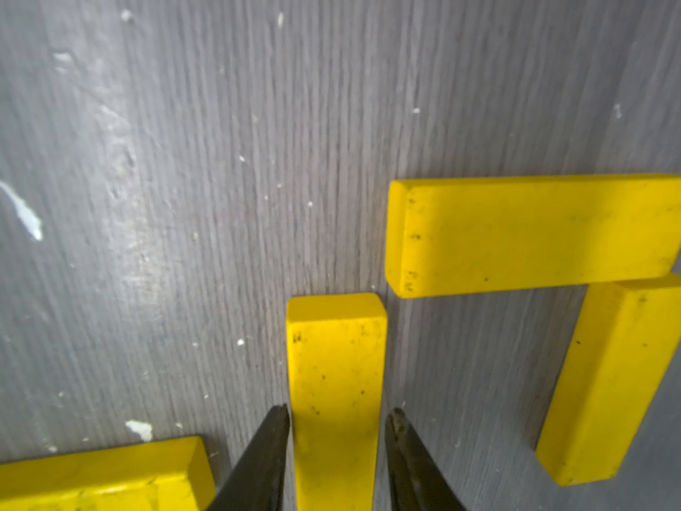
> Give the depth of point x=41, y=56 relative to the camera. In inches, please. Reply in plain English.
Along the camera's viewing axis, point x=41, y=56 is 2.6in out.
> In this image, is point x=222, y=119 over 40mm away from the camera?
yes
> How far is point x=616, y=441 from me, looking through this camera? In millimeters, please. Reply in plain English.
Point x=616, y=441 is at a depth of 108mm.
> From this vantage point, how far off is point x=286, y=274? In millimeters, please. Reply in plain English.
Looking through the camera, point x=286, y=274 is about 88mm away.
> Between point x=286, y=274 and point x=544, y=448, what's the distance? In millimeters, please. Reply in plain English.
Point x=286, y=274 and point x=544, y=448 are 133mm apart.
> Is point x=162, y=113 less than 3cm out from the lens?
no
